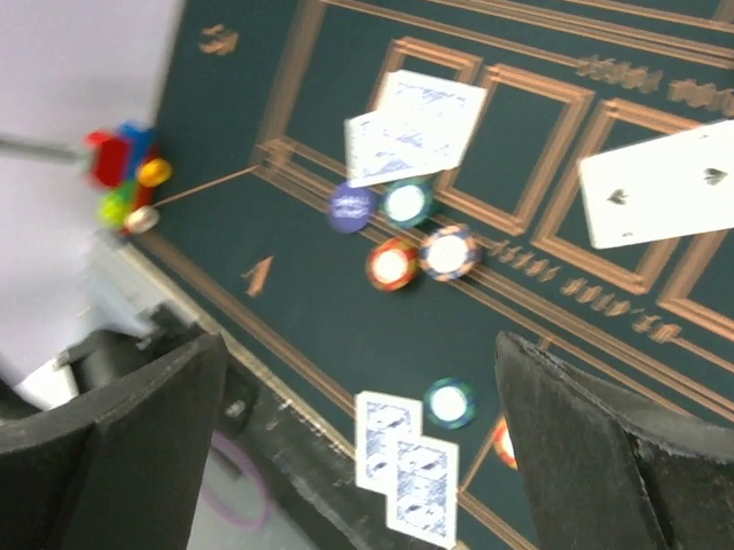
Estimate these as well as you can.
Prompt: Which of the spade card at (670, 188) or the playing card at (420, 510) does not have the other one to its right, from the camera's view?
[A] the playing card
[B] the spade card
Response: B

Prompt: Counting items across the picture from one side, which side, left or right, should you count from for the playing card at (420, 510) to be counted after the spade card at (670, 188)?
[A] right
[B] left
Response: A

